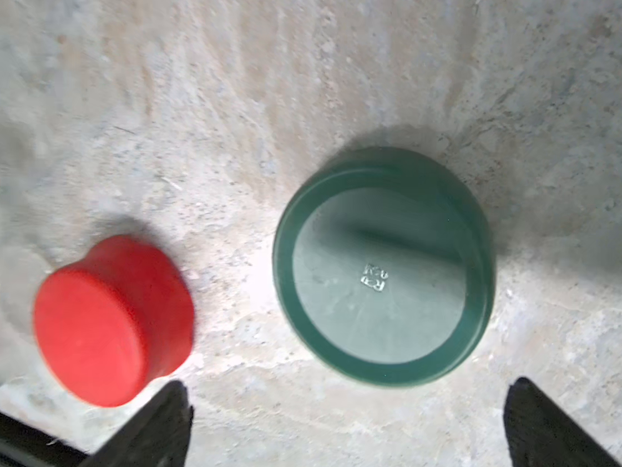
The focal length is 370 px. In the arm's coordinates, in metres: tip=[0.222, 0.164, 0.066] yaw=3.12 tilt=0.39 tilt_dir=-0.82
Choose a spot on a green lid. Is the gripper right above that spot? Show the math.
Green lid: pixel (383, 242)
Going straight down, the gripper lands at: (371, 322)
Gap right in the image ≈ 0.003 m
Gap up in the image ≈ 0.028 m
Image right, in the arm's axes = (cos(yaw), sin(yaw)) = (cos(3.12), sin(3.12)) = (-1.000, 0.022)
Image up, in the arm's axes = (-sin(yaw), cos(yaw)) = (-0.022, -1.000)
Move = gap right × image right + gap up × image up = 0.003 × (-1.000, 0.022) + 0.028 × (-0.022, -1.000) = (-0.004, -0.028) m
Goal = tip + move = (0.222, 0.164) + (-0.004, -0.028) = (0.218, 0.136) m
Length of the move = √((-0.004)² + (-0.028)²) = 0.028 m
Lined up (within 0.02 m)? 0.028 ≥ 0.02, so no
